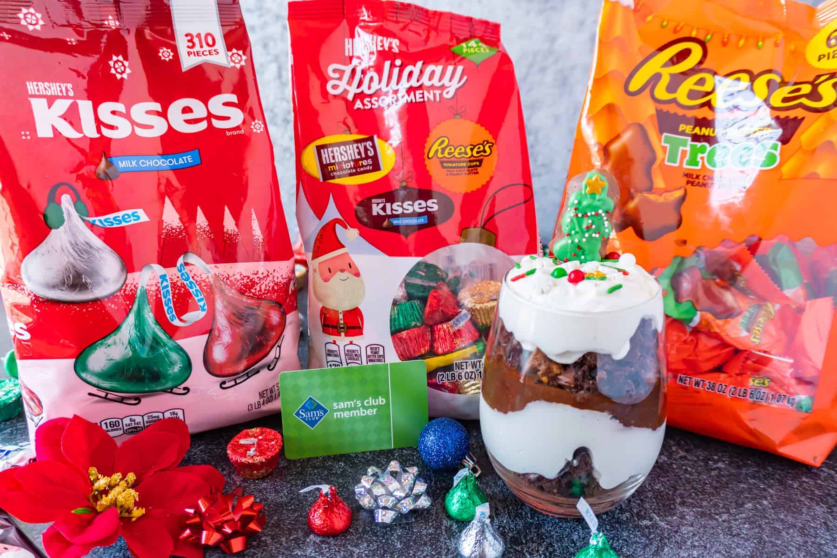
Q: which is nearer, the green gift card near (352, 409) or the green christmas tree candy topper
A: the green christmas tree candy topper
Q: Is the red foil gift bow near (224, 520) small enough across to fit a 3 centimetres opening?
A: No
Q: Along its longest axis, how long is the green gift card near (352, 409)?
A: About 8.6 centimetres, I think.
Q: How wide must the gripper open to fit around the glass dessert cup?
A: Around 8.8 centimetres, I'd say.
